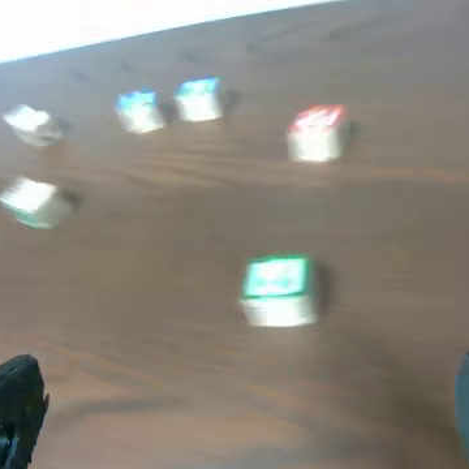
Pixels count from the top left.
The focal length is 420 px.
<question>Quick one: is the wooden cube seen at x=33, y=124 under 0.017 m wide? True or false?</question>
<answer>False</answer>
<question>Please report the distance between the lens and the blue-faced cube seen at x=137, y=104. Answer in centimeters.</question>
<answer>43.3 cm</answer>
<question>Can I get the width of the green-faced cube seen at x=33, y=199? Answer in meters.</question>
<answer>0.056 m</answer>
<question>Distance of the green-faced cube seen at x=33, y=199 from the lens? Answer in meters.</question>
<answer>0.373 m</answer>
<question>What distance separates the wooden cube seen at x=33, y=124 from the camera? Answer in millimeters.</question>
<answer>488 mm</answer>
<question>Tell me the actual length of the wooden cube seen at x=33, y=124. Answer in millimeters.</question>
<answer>62 mm</answer>
